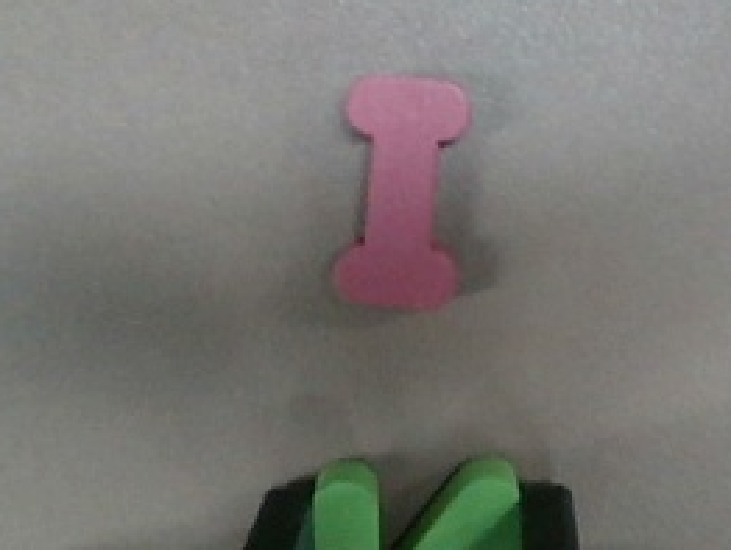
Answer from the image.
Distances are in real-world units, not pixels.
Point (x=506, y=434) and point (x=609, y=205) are 4 cm apart.
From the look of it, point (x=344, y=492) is 15 cm from the camera.
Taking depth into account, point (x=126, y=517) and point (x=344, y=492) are 3 cm apart.
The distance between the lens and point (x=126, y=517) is 17 cm.
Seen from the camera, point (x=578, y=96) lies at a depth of 15 cm.
